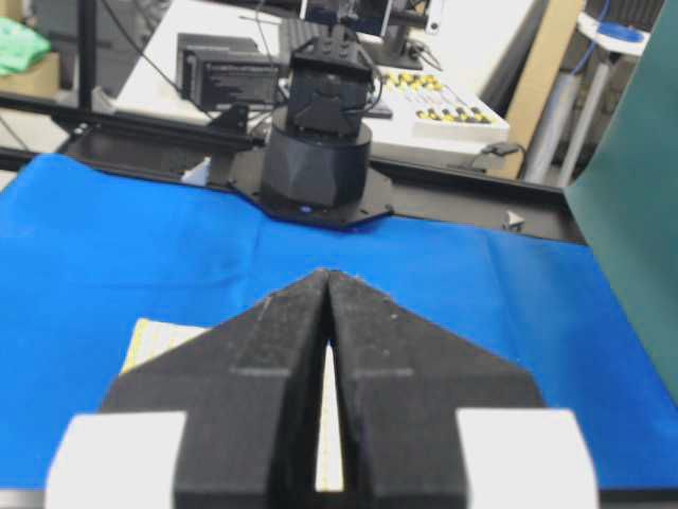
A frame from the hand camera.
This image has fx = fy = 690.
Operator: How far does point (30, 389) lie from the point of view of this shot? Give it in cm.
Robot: Depth: 50.9 centimetres.
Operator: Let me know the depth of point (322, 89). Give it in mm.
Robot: Somewhere near 696 millimetres.
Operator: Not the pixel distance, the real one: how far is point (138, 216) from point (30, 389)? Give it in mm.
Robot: About 277 millimetres apart.
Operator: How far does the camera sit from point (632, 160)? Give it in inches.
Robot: Roughly 26.4 inches from the viewpoint.
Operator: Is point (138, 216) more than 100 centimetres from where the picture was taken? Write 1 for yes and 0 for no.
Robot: 0
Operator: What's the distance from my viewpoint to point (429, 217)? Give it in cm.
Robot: That's 86.1 centimetres.
